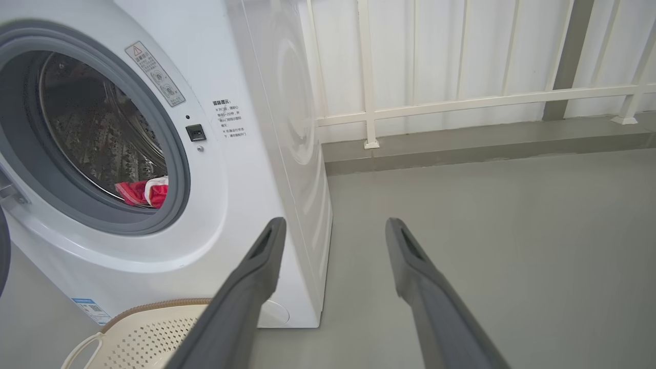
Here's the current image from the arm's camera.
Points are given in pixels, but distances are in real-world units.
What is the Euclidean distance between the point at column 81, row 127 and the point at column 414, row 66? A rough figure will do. 120 cm
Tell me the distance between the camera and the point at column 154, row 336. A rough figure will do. 55 cm
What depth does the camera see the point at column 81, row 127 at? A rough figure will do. 59 cm
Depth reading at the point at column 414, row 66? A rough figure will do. 112 cm
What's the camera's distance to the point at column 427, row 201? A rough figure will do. 92 cm
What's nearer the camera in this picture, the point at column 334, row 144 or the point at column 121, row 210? The point at column 121, row 210
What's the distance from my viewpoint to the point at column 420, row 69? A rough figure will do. 113 cm
